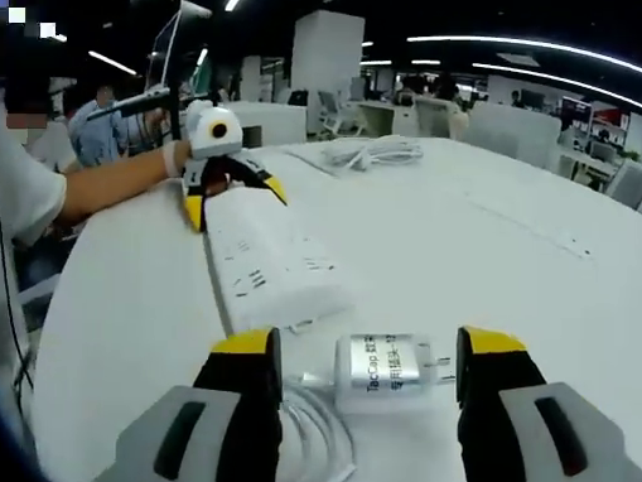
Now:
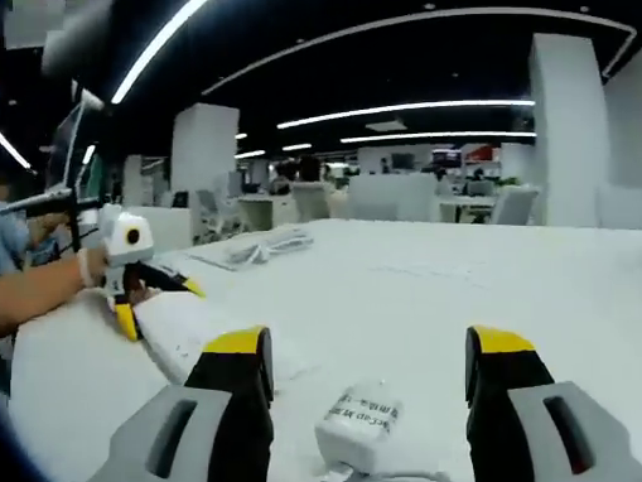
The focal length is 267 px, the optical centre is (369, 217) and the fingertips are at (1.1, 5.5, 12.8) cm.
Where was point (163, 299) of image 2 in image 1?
[237, 195]
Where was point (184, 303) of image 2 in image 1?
[258, 201]
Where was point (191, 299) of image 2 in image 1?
[268, 198]
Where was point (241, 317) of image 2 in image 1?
[316, 225]
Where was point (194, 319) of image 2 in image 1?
[258, 222]
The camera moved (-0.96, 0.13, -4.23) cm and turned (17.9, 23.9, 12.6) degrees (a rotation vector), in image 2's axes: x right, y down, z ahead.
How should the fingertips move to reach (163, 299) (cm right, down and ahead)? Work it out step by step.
Match in image 1: (237, 195)
Lens distortion: too large to triangulate
Depth by eye ≈ 22.5 cm
Right of the camera ≈ -23.3 cm
Down from the camera ≈ 9.3 cm
From the fingertips = (right, down, depth) − fingertips = (-23.3, 9.3, 22.5) − (1.1, 5.5, 12.8) = (-24.4, 3.8, 9.7) cm
Is that point where the fingertips would close? no
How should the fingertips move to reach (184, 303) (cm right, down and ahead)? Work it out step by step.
Match in image 1: (258, 201)
Lens distortion: too large to triangulate
Depth by eye ≈ 23.1 cm
Right of the camera ≈ -20.3 cm
Down from the camera ≈ 9.5 cm
From the fingertips = (right, down, depth) − fingertips = (-20.3, 9.5, 23.1) − (1.1, 5.5, 12.8) = (-21.4, 4.0, 10.3) cm
Is that point where the fingertips would close? no
